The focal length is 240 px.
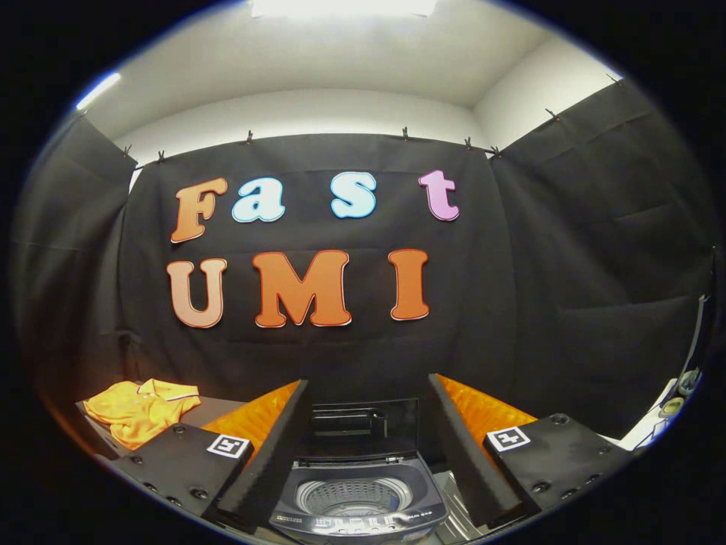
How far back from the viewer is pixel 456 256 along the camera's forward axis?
104.6cm

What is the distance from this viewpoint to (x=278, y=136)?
1029 millimetres

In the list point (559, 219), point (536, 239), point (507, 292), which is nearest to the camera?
point (559, 219)

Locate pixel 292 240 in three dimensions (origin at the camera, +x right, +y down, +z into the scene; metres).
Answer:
(-0.287, -0.150, 0.953)

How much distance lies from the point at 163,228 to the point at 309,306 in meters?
0.856

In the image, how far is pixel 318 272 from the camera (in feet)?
3.117

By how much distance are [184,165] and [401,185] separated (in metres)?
1.185

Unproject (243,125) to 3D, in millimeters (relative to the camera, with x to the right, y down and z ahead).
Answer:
(-745, -1052, 1097)

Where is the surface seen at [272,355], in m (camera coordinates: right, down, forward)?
(-0.367, 0.382, 0.885)

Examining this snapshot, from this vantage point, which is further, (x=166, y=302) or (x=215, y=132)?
(x=215, y=132)

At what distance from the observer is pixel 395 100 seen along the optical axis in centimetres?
141.5

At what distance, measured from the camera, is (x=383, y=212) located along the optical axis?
1.028 metres

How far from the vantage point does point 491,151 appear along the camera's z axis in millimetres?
1107

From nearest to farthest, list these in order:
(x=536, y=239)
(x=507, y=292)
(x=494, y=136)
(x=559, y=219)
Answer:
(x=559, y=219), (x=536, y=239), (x=507, y=292), (x=494, y=136)

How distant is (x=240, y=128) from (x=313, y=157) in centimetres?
64.7

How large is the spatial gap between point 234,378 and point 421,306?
0.887 metres

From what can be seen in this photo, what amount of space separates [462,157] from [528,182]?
0.413 meters

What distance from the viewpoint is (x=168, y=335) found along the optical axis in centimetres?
81.8

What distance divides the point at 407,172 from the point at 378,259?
0.517 meters

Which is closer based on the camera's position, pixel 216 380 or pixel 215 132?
pixel 216 380

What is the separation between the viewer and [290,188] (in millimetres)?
989

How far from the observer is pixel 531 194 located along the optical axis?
35.57 inches
